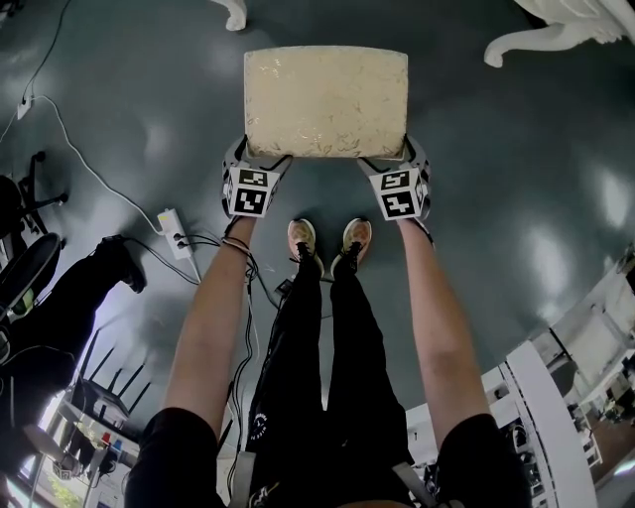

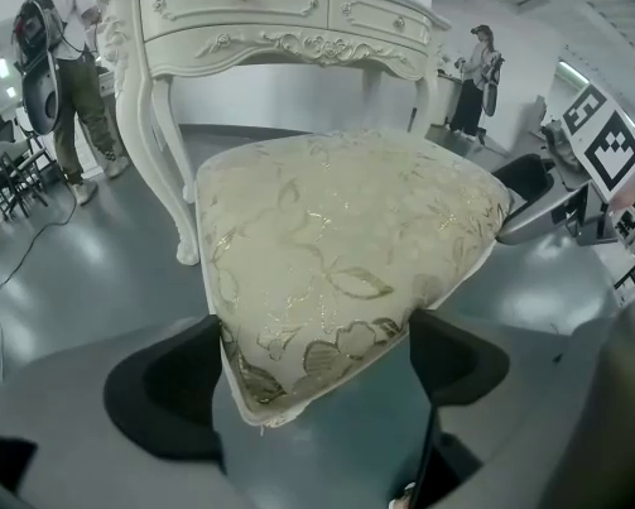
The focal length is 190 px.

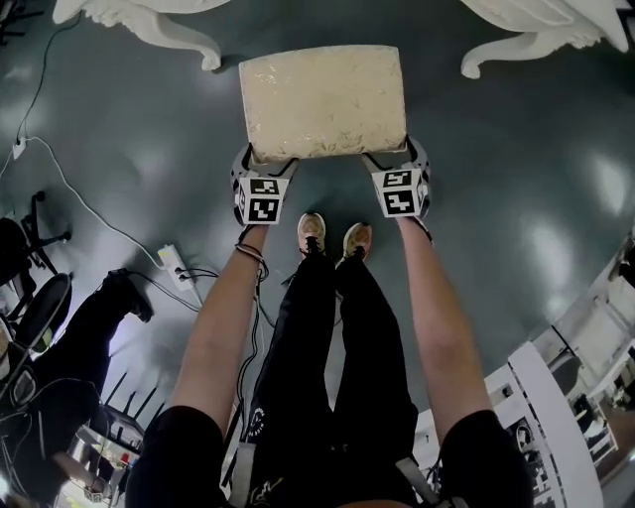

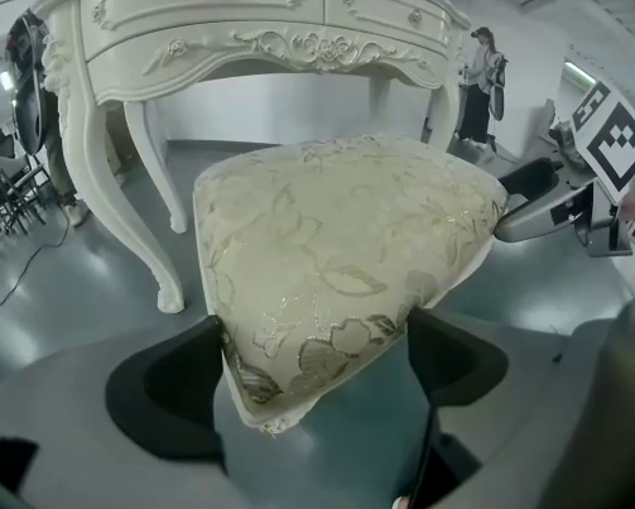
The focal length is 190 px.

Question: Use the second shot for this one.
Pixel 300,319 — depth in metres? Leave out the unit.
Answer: 0.093

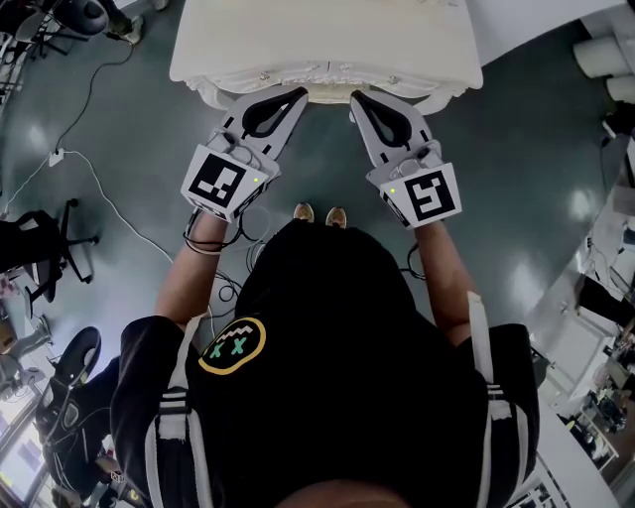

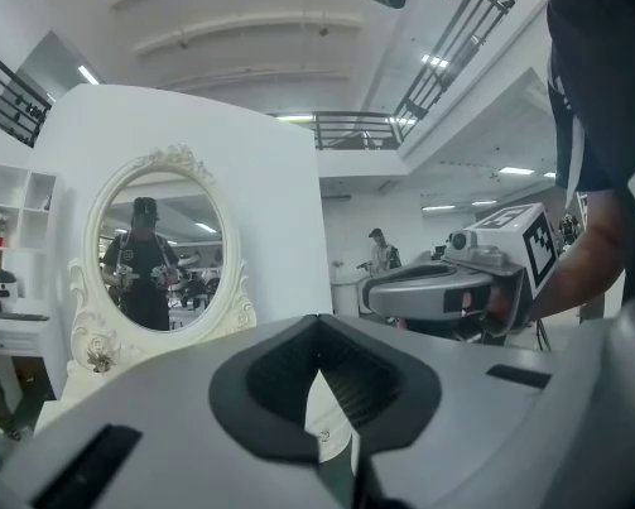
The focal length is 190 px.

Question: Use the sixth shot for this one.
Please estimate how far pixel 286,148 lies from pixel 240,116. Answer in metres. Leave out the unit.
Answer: 0.430

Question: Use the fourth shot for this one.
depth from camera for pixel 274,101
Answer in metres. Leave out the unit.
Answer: 0.960

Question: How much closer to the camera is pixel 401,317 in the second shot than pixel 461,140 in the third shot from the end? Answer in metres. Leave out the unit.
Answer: 1.928

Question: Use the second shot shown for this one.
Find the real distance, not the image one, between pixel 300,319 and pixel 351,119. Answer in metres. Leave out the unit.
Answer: 1.337

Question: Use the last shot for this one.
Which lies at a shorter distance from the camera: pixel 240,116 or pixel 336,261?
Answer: pixel 240,116

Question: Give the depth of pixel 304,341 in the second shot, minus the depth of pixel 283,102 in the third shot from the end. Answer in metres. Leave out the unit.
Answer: -0.864

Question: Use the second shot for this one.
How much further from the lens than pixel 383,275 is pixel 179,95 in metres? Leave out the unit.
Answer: 1.030

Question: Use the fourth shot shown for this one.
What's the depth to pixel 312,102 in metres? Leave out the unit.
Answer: 0.913

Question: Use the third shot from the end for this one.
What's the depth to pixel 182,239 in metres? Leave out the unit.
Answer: 0.696

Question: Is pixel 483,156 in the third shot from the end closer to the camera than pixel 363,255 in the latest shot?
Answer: Yep

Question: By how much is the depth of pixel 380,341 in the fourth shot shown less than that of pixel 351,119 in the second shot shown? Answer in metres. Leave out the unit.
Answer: 0.945

